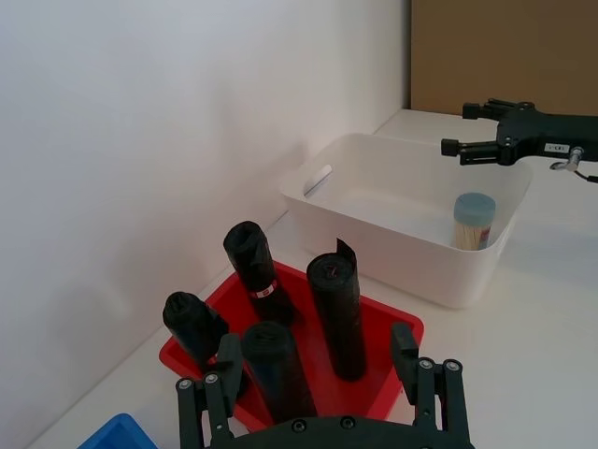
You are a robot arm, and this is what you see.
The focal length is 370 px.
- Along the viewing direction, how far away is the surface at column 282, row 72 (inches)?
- 22.8 in from the camera.
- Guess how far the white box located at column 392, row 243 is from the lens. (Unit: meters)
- Estimated at 0.438 m.
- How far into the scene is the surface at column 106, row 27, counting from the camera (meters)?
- Around 0.368 m.
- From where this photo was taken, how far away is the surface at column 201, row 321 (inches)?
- About 13.2 in from the camera.
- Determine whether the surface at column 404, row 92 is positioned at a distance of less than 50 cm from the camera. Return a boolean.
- false
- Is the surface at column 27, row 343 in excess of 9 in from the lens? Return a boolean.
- true
